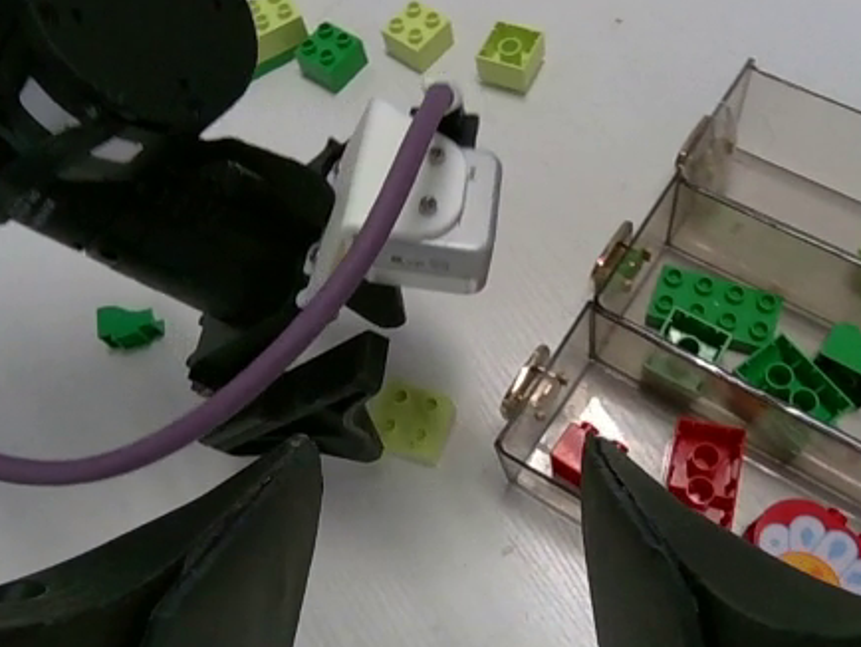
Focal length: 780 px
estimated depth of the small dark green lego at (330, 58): 0.479 m
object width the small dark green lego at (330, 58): 0.037 m
